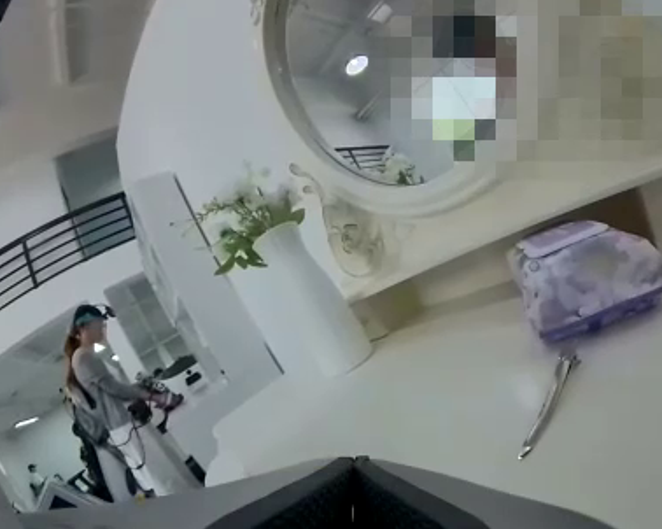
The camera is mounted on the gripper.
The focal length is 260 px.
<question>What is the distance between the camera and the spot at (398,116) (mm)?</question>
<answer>439 millimeters</answer>
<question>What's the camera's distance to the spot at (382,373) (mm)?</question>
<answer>294 millimeters</answer>
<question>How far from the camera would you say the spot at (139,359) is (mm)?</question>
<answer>2825 millimeters</answer>
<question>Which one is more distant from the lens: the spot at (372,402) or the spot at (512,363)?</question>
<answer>the spot at (372,402)</answer>
